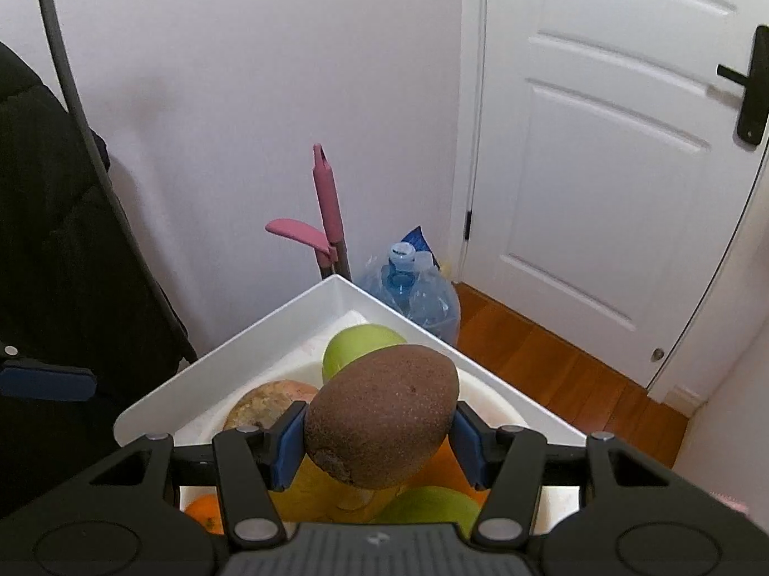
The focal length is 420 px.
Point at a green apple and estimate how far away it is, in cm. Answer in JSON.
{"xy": [354, 342], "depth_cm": 21.5}
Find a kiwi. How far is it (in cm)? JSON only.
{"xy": [381, 417], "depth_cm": 11.7}
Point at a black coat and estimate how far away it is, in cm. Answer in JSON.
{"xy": [26, 244], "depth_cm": 32.4}
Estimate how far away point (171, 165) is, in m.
0.59
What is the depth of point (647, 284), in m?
0.94
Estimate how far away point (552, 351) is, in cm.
123.6
